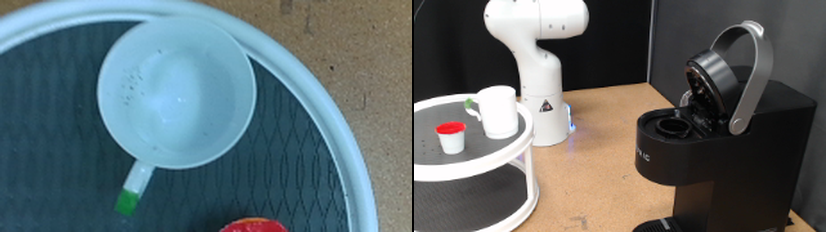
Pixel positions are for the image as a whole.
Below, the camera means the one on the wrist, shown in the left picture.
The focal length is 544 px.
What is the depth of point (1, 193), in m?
0.318
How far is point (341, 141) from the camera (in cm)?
33.2
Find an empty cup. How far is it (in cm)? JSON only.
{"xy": [175, 91], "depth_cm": 32.4}
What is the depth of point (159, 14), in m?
0.333
